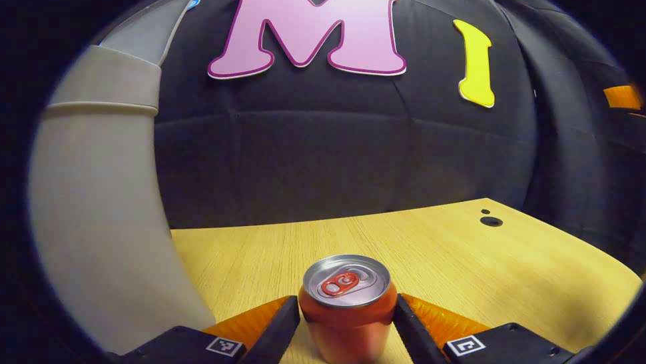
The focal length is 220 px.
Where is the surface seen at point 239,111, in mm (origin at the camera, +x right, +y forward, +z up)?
(-153, 345, 146)

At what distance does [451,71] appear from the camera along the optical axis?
353 mm

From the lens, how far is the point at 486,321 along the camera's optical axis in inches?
5.35

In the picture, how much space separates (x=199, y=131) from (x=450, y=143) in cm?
53.9

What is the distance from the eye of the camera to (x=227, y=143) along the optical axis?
36.7cm

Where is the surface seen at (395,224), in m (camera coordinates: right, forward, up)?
(0.154, 0.427, -0.102)

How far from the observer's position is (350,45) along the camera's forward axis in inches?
12.42

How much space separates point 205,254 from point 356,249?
28.0 centimetres

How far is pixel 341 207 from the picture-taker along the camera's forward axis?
1.528 feet

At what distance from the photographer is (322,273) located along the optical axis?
0.402 ft

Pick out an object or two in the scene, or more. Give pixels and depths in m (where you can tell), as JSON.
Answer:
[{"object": "orange-red pop can", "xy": [347, 327], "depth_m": 0.092}, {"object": "grey bin", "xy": [96, 220]}, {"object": "wooden desk", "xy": [467, 260], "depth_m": 0.267}]

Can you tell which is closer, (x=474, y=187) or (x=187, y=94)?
(x=187, y=94)

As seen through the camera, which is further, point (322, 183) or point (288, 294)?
point (322, 183)

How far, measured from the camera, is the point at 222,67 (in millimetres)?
300

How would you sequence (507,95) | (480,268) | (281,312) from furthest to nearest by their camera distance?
(507,95), (480,268), (281,312)

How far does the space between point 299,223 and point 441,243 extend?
299 millimetres

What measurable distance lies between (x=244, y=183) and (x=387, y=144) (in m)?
0.302

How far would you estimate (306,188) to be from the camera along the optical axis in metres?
0.433
